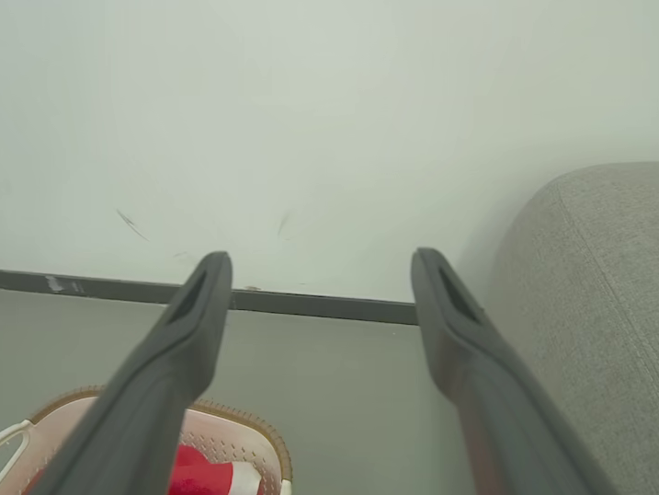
[request] What's the depth to the basket at (247, 438)?
[A] 44 centimeters
[B] 63 centimeters
[reply] A
[request] At what distance from the camera does the surface at (377, 272) appear?
[A] 68 centimeters
[B] 148 centimeters
[reply] A
[request] Is it more than 30 centimeters from the camera to the surface at (49, 397)?
[A] No
[B] Yes
[reply] B
[request] The surface at (493, 387) and the surface at (232, 188): which of them is farther from the lens?
[A] the surface at (232, 188)
[B] the surface at (493, 387)
[reply] A
[request] Report the depth value at the surface at (585, 38).
[A] 30 centimeters
[B] 45 centimeters
[C] 20 centimeters
[D] 14 centimeters
[reply] B
